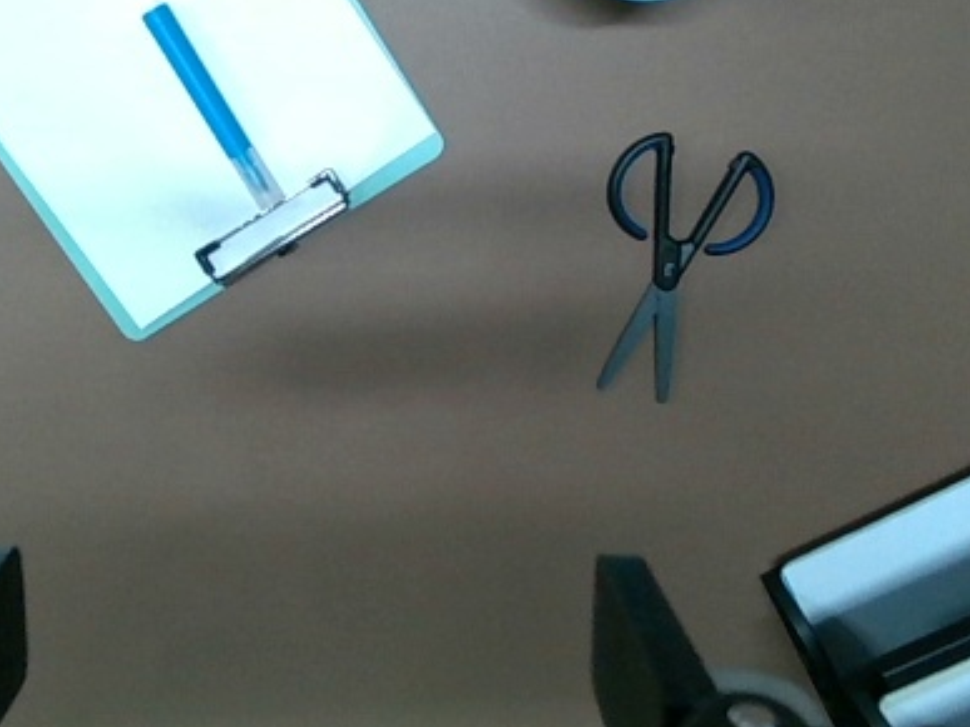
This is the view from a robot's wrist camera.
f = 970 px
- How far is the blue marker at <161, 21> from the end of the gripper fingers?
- 41.7 centimeters.
